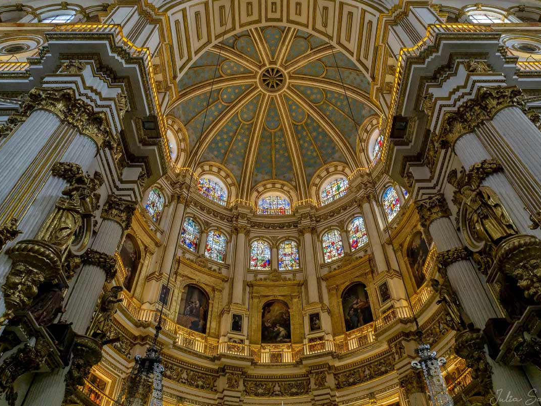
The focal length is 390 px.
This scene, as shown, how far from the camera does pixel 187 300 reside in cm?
2126

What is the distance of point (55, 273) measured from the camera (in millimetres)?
7832

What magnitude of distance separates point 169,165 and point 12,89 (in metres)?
12.0

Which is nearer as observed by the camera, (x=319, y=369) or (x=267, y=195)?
(x=319, y=369)

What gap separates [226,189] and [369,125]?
36.6ft

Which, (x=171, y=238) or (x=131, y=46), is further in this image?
(x=171, y=238)

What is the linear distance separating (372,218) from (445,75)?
1200 centimetres

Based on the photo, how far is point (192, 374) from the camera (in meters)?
18.2

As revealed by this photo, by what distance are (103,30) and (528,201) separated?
500 inches

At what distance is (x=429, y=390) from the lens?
9442mm

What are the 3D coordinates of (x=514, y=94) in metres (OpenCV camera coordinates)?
(6.59, -2.92, 10.35)

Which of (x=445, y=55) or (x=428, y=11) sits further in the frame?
(x=428, y=11)

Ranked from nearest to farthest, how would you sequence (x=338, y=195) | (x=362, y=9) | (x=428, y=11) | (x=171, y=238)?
1. (x=428, y=11)
2. (x=362, y=9)
3. (x=171, y=238)
4. (x=338, y=195)

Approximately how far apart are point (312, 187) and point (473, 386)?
1798 cm

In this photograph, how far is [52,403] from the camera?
8.51 m

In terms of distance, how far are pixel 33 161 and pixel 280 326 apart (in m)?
16.1

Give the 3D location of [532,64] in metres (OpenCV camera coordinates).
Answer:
(9.38, -4.94, 13.71)

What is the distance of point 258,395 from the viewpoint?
727 inches

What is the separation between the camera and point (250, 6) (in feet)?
70.1

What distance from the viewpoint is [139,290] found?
19166 mm

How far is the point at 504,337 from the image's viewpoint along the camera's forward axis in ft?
27.4

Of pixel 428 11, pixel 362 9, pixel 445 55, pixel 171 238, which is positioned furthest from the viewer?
pixel 171 238

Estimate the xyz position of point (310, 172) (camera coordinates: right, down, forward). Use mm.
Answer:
(3000, -2278, 29497)
